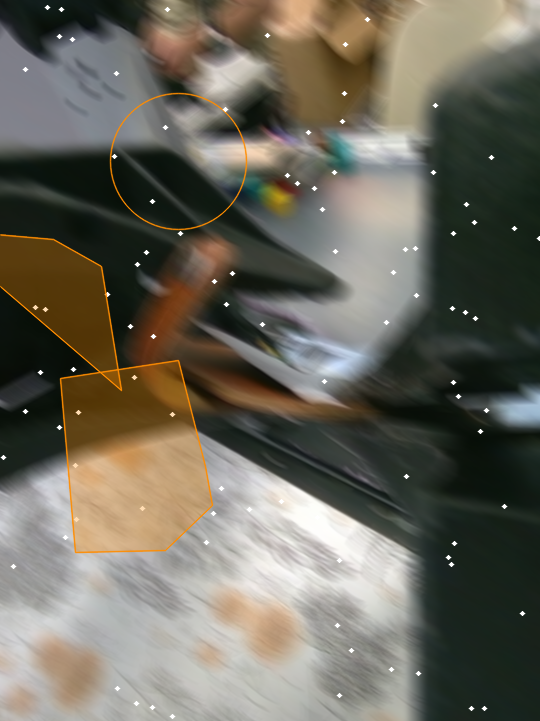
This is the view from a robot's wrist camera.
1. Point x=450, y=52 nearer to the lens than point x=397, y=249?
no
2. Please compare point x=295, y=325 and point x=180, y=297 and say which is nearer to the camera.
point x=180, y=297
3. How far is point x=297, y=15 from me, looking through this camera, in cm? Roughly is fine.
301
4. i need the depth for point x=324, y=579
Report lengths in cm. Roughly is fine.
36
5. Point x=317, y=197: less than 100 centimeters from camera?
yes
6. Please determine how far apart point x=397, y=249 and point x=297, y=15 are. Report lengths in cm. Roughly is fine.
304
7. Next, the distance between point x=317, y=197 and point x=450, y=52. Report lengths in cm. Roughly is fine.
91
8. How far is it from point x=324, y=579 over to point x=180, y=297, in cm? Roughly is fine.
31
